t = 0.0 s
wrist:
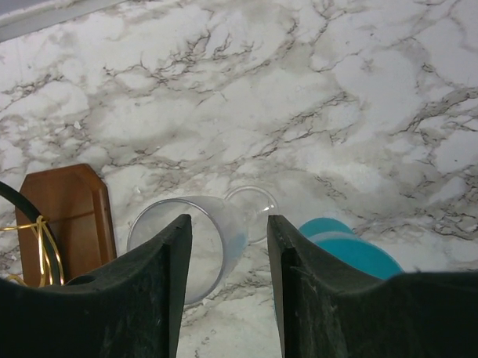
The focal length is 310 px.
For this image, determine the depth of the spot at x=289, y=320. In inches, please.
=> about 3.5in
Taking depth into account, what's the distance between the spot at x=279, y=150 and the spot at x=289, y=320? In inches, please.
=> about 10.9in
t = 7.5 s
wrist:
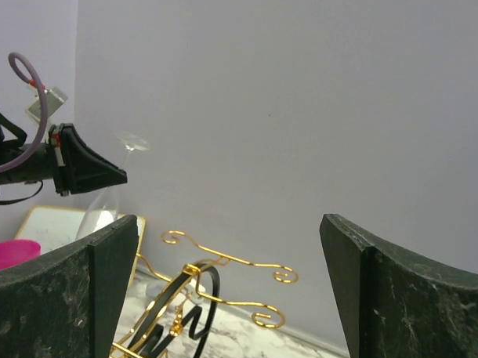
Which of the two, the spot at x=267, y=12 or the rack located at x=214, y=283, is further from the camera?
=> the spot at x=267, y=12
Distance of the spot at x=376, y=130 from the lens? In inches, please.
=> about 24.5in
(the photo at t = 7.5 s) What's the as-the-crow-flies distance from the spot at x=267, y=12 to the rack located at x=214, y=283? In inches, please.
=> about 22.0in
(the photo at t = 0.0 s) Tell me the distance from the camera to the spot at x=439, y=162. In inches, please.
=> about 12.6in
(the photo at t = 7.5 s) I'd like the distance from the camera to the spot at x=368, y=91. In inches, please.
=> about 24.2in
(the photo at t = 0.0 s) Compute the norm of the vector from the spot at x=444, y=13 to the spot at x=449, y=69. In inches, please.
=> about 2.4in
